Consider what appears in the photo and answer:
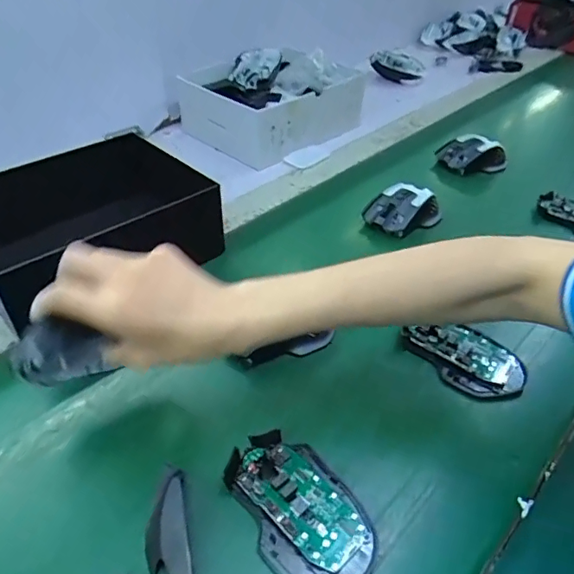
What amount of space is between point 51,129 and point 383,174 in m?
0.987

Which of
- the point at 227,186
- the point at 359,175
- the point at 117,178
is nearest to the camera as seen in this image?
the point at 117,178

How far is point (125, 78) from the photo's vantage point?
115.8cm

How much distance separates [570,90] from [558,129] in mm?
75

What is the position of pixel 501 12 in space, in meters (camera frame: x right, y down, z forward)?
(0.555, -0.709, 1.275)

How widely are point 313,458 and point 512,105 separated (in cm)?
90.0

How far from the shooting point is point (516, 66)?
1052mm

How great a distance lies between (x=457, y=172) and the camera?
718 mm

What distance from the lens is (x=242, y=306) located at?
13.17 inches

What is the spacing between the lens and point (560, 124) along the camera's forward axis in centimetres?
101.1

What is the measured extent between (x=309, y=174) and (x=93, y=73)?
28.74 inches

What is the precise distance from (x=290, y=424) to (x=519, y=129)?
2.825ft

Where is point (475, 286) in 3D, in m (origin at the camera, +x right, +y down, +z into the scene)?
(0.129, 0.000, 0.336)

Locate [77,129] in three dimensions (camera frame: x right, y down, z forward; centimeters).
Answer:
(-55.4, -41.7, 130.4)

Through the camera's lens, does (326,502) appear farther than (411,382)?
No

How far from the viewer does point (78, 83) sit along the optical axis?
1197mm

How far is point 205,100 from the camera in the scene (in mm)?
730

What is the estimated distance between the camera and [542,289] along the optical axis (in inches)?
12.96

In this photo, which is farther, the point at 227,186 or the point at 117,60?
the point at 117,60

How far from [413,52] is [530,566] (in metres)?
1.066

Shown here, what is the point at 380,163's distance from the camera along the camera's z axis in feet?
2.351

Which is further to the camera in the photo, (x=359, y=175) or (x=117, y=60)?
(x=117, y=60)

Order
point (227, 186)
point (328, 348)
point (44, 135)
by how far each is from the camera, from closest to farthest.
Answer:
point (328, 348), point (227, 186), point (44, 135)
